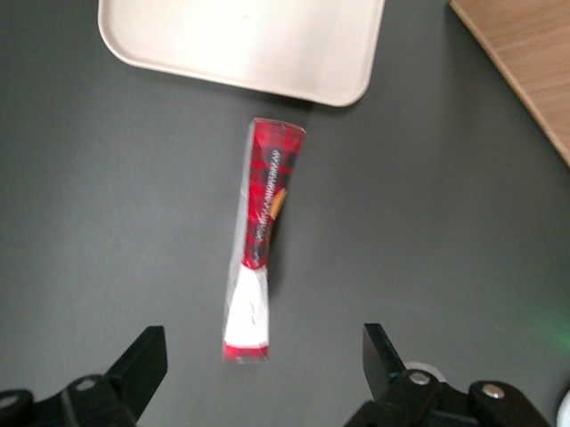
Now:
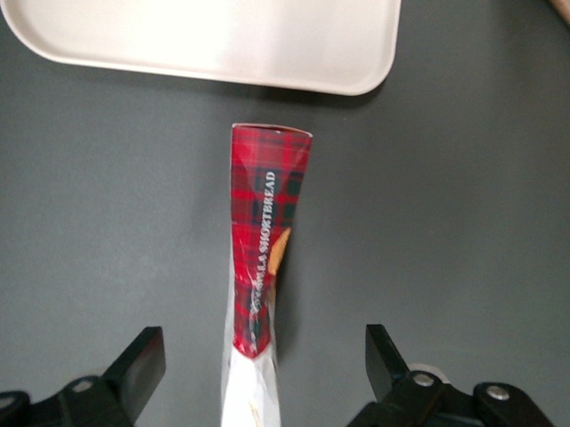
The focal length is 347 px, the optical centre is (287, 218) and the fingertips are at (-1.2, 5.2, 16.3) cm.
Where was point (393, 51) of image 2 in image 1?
[368, 75]
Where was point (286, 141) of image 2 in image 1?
[287, 132]
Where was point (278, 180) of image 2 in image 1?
[280, 156]
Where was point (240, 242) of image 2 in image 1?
[253, 194]
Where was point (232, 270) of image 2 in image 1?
[246, 213]
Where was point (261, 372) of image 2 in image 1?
[259, 282]
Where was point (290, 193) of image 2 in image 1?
[287, 165]
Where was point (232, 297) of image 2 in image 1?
[243, 232]
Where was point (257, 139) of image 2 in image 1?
[270, 129]
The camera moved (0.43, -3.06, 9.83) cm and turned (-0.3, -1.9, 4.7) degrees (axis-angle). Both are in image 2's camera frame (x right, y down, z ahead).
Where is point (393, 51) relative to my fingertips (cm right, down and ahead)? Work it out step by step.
Same point in image 1: (368, 75)
Lens distortion: small
With the camera's turn undone = (368, 75) rotated by (0.3, 1.9, -4.7) degrees = (368, 65)
Parallax in x = 368 - 393 = -25 px
Pixels from centre = 368 - 287 = 81 px
Depth = (focal length × move right - pixels from centre × move ahead) / parallax = (347 × 0.43 - 81 × 9.83) / (-25) = (149.21 - 796.23) / (-25) = -647.02 / (-25) = 25.9 cm
Right of the camera = (x - centre x) × depth / focal length = (393 - 287) × 25.9 / 347 = 7.9 cm
Down from the camera = (y - centre y) × depth / focal length = (51 - 218) × 25.9 / 347 = -12.5 cm
From the fingertips = (right, down, depth) - fingertips = (7.9, -12.5, 25.9) - (-1.2, 5.2, 16.3) = (9.1, -17.7, 9.6) cm
Between the fingers? no
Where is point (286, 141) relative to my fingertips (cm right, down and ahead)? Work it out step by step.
Same point in image 1: (287, 132)
Lens distortion: small
With the camera's turn undone = (287, 132) rotated by (0.3, 1.9, -4.7) degrees = (291, 130)
Parallax in y = 130 - 141 = -11 px
Pixels from centre = 130 - 218 = -88 px
Depth = (focal length × move down - pixels from centre × move ahead) / parallax = (347 × (-3.06) - (-88) × 9.83) / (-11) = (-1061.82 - (-865.04)) / (-11) = -196.78 / (-11) = 17.9 cm
Right of the camera = (x - centre x) × depth / focal length = (286 - 287) × 17.9 / 347 = -0.1 cm
Down from the camera = (y - centre y) × depth / focal length = (141 - 218) × 17.9 / 347 = -4.0 cm
From the fingertips = (right, down, depth) - fingertips = (-0.1, -4.0, 17.9) - (-1.2, 5.2, 16.3) = (1.1, -9.2, 1.6) cm
Between the fingers? no
